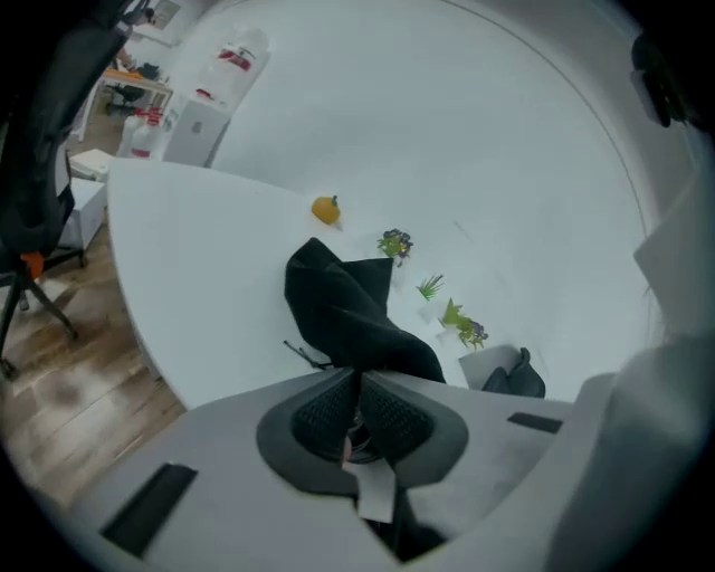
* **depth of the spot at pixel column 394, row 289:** 57.9 centimeters.
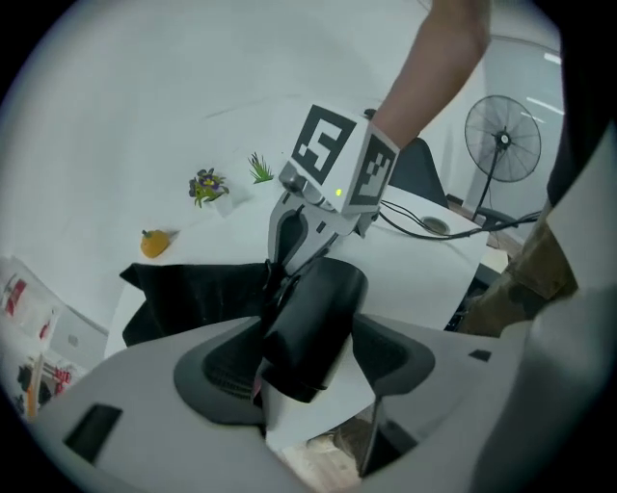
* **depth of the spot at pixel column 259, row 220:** 37.2 centimeters.
